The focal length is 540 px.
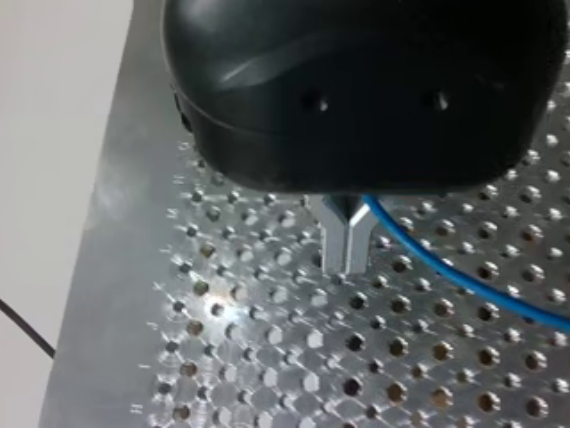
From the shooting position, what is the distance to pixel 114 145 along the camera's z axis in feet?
1.049

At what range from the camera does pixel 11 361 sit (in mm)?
294

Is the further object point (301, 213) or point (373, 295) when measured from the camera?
point (301, 213)

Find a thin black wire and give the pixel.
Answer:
(6, 309)

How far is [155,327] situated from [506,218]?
18.6 cm

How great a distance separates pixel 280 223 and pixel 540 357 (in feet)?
0.464

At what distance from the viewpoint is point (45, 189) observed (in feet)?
1.063

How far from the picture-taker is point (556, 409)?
23.4cm

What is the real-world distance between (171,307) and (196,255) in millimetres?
30

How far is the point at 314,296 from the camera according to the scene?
27.2 cm

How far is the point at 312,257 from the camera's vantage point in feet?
0.910

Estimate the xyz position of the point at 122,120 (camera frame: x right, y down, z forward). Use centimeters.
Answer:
(-9.6, -5.5, 32.5)

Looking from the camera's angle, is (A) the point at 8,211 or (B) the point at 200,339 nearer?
(B) the point at 200,339

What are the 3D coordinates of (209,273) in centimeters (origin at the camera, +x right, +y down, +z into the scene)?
(-4.0, 3.1, 28.4)

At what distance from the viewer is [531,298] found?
25.1 cm

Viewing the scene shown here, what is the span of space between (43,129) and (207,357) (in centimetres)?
17.8

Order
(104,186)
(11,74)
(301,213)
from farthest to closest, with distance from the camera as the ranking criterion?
(11,74) → (104,186) → (301,213)

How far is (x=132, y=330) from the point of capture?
281 millimetres
